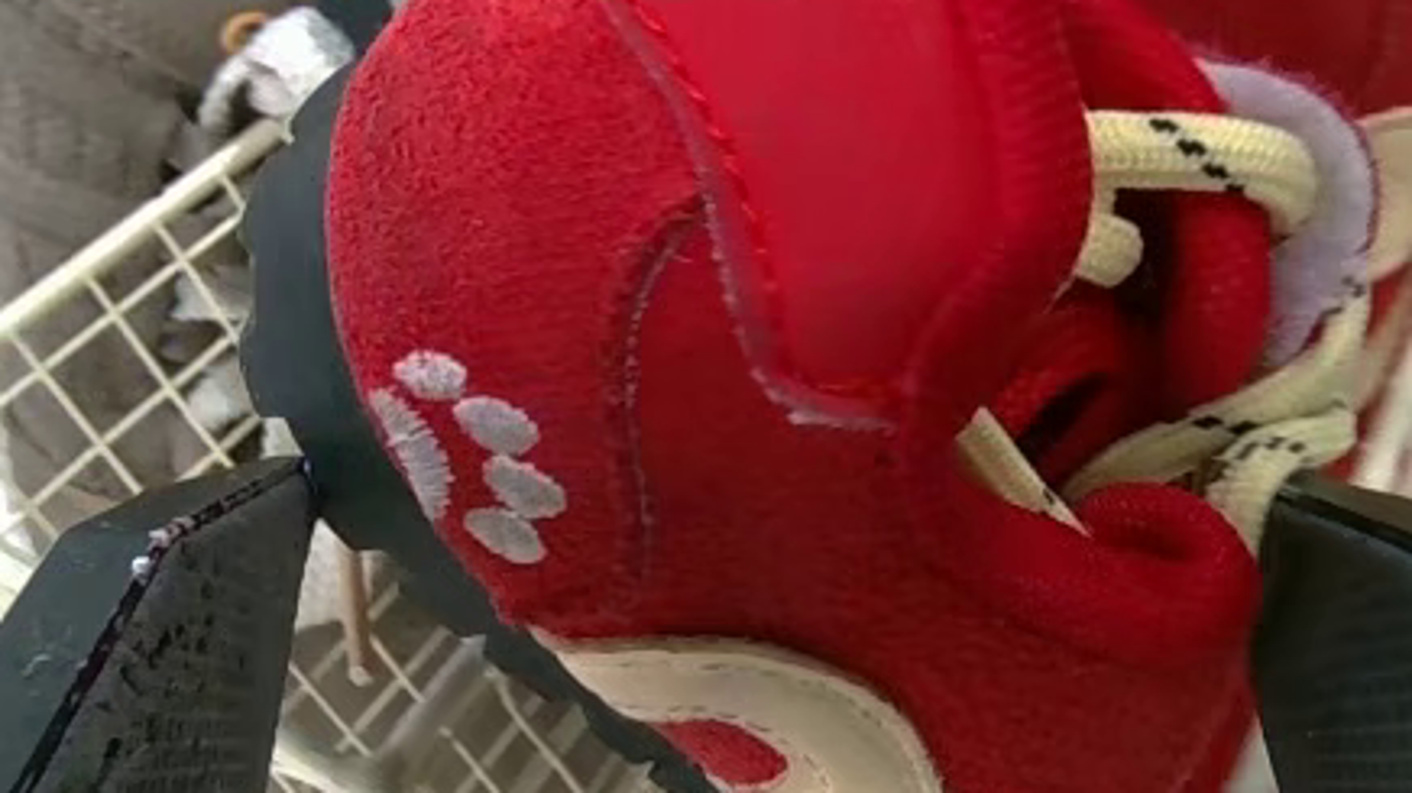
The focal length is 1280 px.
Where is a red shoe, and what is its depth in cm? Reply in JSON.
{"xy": [811, 270], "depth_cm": 6.8}
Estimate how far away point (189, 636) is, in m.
0.077
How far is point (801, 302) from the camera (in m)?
0.069
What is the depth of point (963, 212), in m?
0.066
